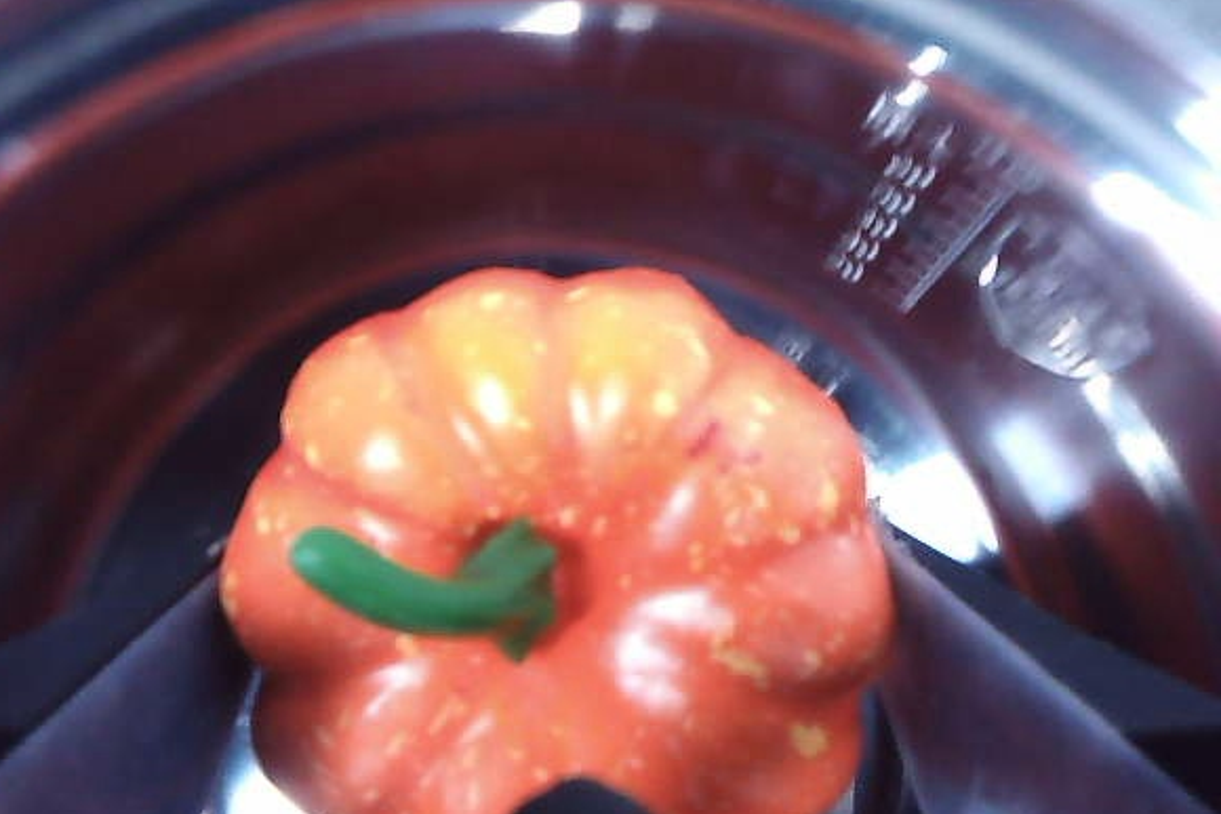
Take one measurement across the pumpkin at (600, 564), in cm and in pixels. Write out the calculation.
Real size ≈ 7.6 cm
Edges: (222, 564), (885, 564)
Size in pixels = 885 − 222 = 663 px
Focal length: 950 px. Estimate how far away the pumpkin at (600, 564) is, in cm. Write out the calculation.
Depth = focal length × real size / size in pixels = 950 × 7.6 / 663 = 10.9 cm
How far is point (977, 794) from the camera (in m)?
0.10
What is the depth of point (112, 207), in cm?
16.1
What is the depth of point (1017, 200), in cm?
15.4
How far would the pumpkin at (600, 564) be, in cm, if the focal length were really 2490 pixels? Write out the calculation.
Depth = focal length × real size / size in pixels = 2490 × 7.6 / 663 = 28.5 cm
